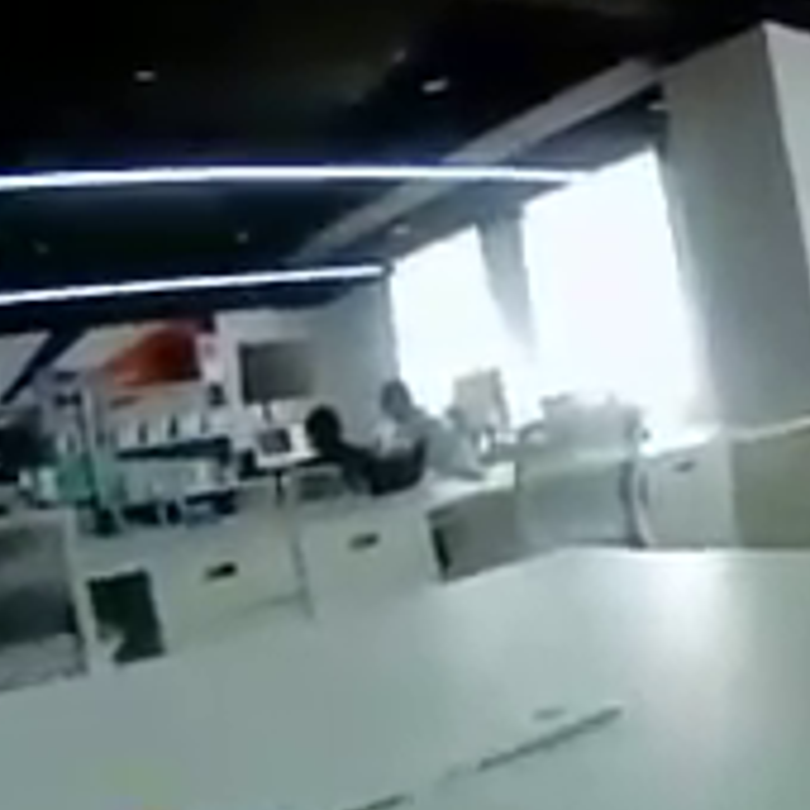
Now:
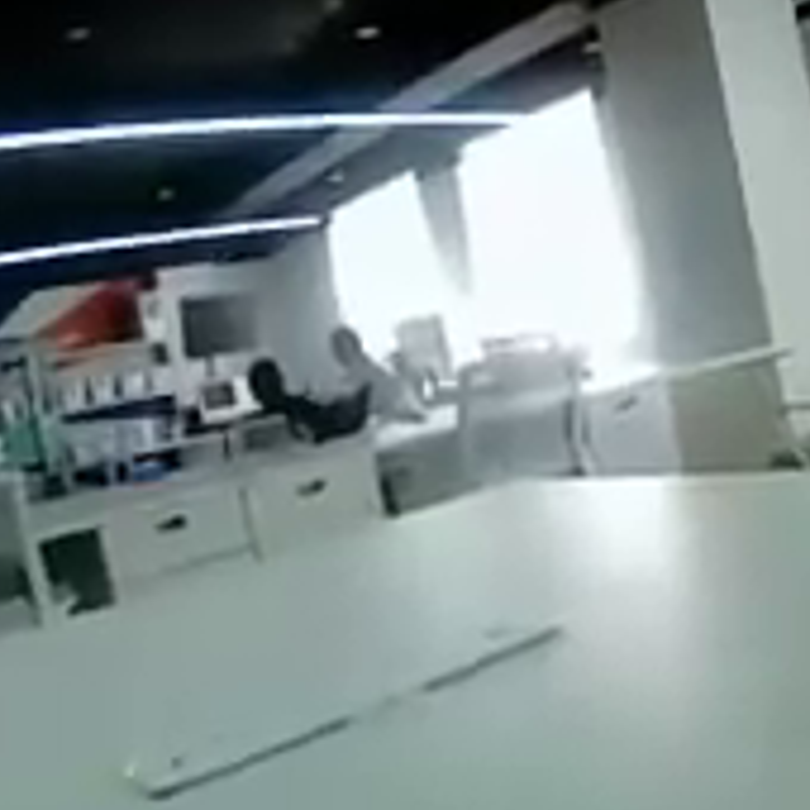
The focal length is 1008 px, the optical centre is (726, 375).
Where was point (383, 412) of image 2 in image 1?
[440, 467]
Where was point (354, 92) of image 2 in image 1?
[418, 145]
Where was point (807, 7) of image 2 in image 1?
out of view
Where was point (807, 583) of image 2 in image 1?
out of view
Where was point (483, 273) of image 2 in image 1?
[545, 329]
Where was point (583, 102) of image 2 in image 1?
[647, 162]
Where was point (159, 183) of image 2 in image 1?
[225, 226]
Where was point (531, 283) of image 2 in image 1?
[592, 339]
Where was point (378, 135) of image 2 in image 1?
[442, 189]
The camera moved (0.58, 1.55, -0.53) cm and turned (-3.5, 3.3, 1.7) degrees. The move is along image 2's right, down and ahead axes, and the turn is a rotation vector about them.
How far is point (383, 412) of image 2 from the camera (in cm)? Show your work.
Same point in image 1: (440, 467)
Lens distortion: too large to triangulate
Depth by eye ≈ 369.9 cm
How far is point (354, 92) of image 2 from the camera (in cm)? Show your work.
Same point in image 1: (418, 145)
Lens distortion: too large to triangulate
Depth by eye ≈ 568.7 cm
